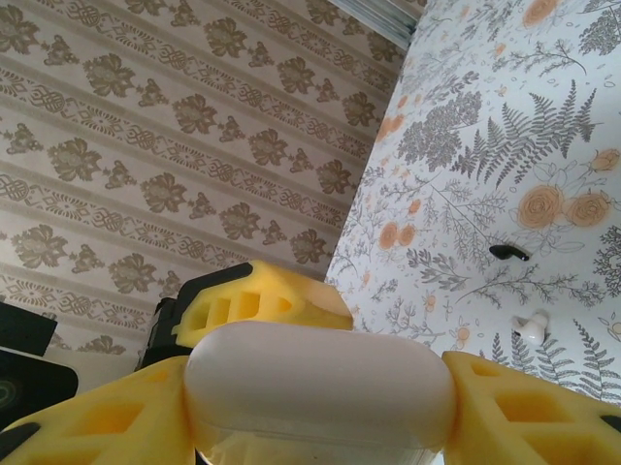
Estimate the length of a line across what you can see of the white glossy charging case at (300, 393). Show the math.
True size ≈ 5.2 cm
Edges: (187, 393), (454, 393)
Size in the image = 454 - 187 = 267 px
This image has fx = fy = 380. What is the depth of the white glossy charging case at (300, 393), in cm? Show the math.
Distance from the camera = focal length × true size / size in the image = 380 × 5.2 / 267 = 7.4 cm
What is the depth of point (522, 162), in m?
0.35
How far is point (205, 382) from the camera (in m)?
0.07
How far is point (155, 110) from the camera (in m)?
0.61
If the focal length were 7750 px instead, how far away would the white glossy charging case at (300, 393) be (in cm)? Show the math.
Distance from the camera = focal length × true size / size in the image = 7750 × 5.2 / 267 = 150.9 cm
